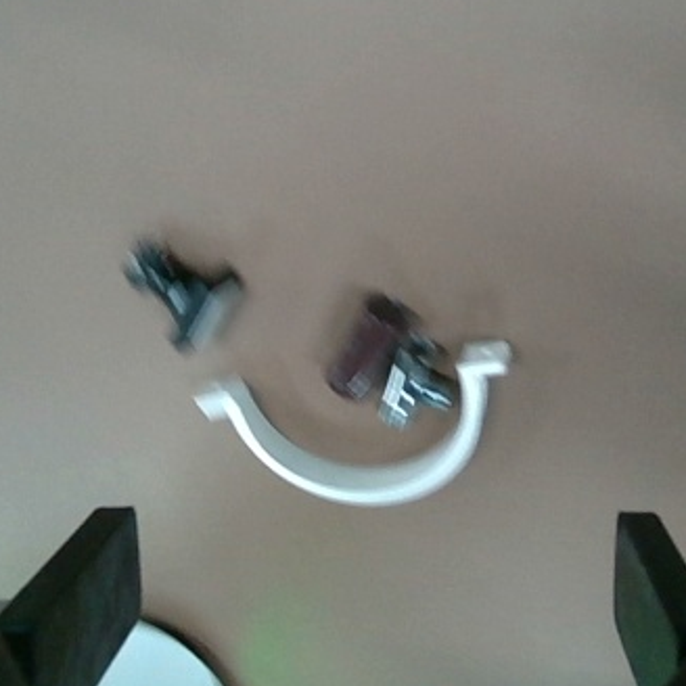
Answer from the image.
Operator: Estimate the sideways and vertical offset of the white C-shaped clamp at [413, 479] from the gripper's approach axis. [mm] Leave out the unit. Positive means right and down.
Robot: (1, 115)
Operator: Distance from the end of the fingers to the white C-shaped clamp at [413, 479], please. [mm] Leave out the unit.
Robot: 363
